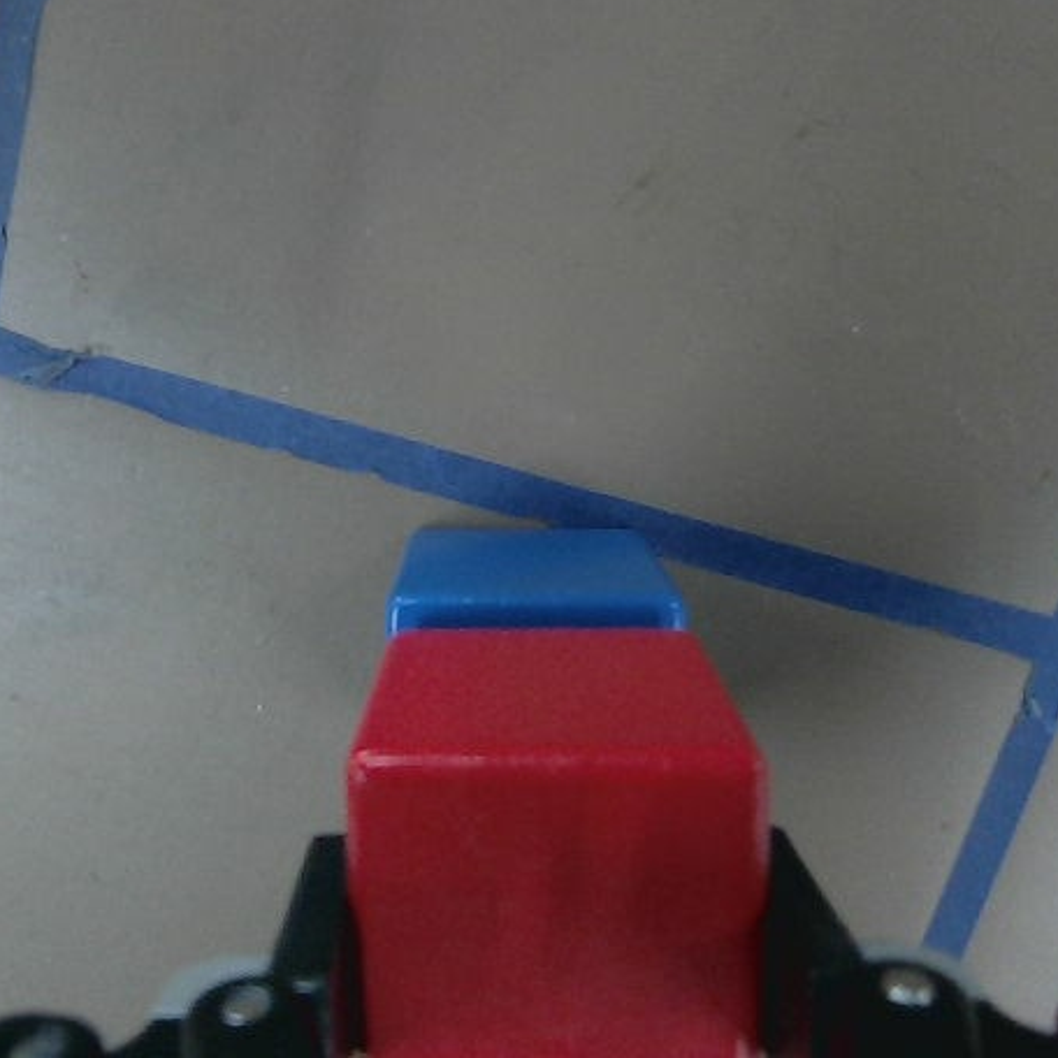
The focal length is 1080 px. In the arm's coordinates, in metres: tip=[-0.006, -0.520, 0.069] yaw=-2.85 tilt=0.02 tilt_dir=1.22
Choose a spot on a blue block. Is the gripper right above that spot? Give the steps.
Blue block: pixel (532, 583)
Where the gripper would land: (543, 889)
Gap right in the picture: about -0.001 m
Gap up in the picture: about 0.040 m
Picture right, in the arm's axes = (cos(yaw), sin(yaw)) = (cos(-2.85), sin(-2.85)) = (-0.958, -0.287)
Picture up, in the arm's axes = (-sin(yaw), cos(yaw)) = (0.287, -0.958)
Move = gap right * picture right + gap up * picture up = -0.001 * (-0.958, -0.287) + 0.040 * (0.287, -0.958) = (0.012, -0.038) m
Goal = tip + move = (-0.006, -0.520) + (0.012, -0.038) = (0.006, -0.558) m
Length of the move = sqrt(0.012^2 + (-0.038)^2) = 0.040 m
Lined up (within 0.02 m)? 0.040 >= 0.02, so no
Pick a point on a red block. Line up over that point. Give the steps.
Red block: pixel (553, 852)
Where the gripper would land: (543, 889)
Gap right in the picture: about -0.001 m
Gap up in the picture: about 0.019 m
Picture right, in the arm's axes = (cos(yaw), sin(yaw)) = (cos(-2.85), sin(-2.85)) = (-0.958, -0.287)
Picture up, in the arm's axes = (-sin(yaw), cos(yaw)) = (0.287, -0.958)
Move = gap right * picture right + gap up * picture up = -0.001 * (-0.958, -0.287) + 0.019 * (0.287, -0.958) = (0.006, -0.018) m
Goal = tip + move = (-0.006, -0.520) + (0.006, -0.018) = (0.000, -0.538) m
Length of the move = sqrt(0.006^2 + (-0.018)^2) = 0.019 m
Lined up before the move (within 0.02 m)? 0.019 < 0.02, so yes
